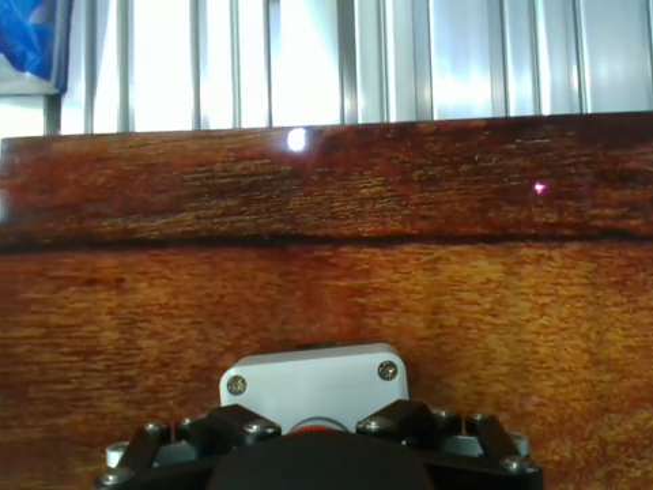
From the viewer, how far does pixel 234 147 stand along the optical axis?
1.066 ft

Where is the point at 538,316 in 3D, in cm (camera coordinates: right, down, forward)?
(10.7, 3.6, 31.2)

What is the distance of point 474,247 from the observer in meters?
0.316

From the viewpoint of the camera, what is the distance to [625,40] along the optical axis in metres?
0.325

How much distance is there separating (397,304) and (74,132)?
195 millimetres

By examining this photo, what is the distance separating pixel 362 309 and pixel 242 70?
143mm

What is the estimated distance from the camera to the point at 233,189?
0.323 meters

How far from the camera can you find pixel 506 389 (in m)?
0.309

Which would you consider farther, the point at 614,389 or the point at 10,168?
the point at 10,168

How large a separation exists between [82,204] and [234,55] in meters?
0.113

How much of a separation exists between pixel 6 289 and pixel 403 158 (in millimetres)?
218

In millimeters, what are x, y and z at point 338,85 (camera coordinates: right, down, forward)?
(6, -86, 328)

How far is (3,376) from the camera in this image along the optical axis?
0.319m

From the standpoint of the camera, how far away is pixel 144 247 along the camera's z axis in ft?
1.056

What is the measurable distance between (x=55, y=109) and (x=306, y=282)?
0.164 meters

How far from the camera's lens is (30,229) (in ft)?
1.066

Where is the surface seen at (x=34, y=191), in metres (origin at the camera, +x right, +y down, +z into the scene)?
(-0.154, -0.028, 0.326)

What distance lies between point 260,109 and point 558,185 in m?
0.161

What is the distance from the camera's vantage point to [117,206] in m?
0.324
